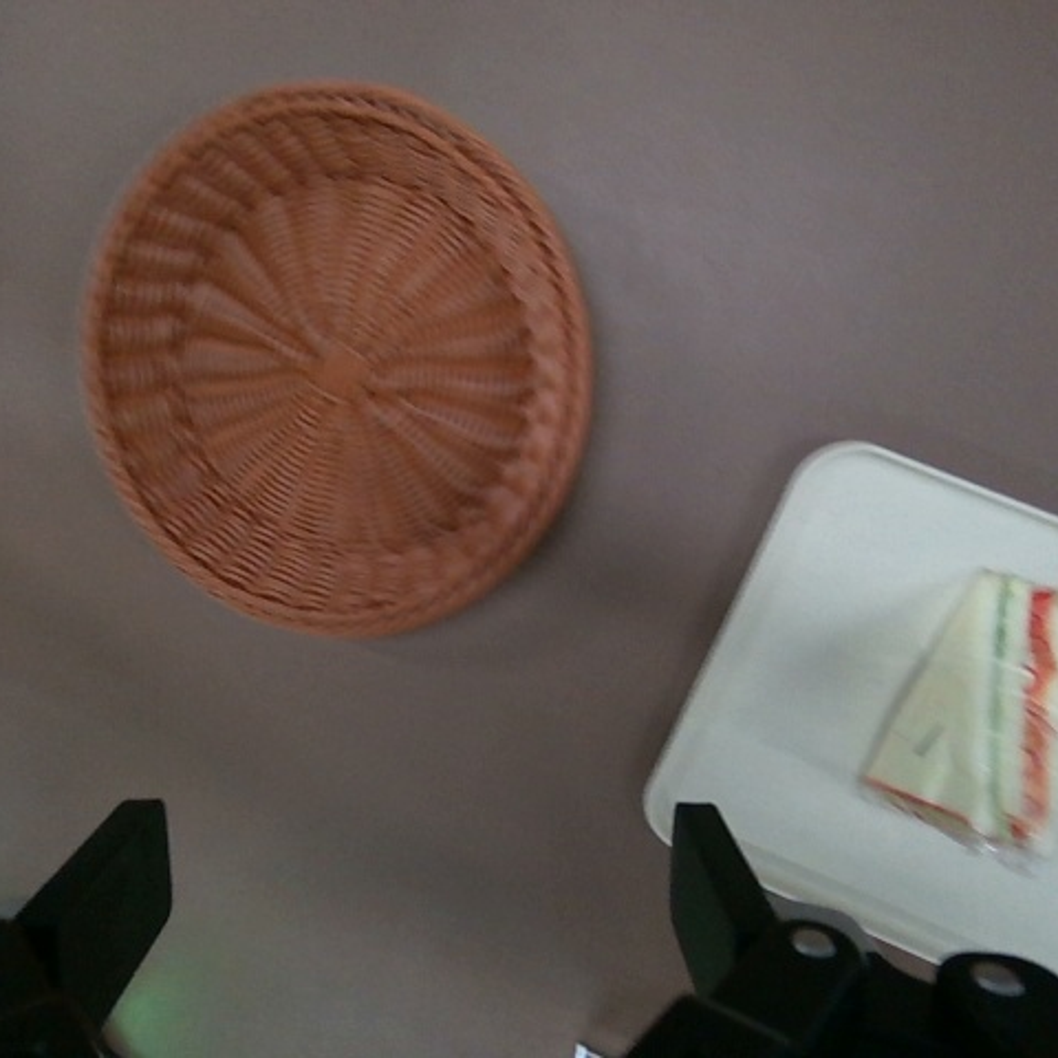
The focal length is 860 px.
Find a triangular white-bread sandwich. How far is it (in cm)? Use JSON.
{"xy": [973, 748], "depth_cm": 41.0}
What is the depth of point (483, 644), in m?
0.531
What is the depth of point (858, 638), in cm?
48.4
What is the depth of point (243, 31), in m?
0.487
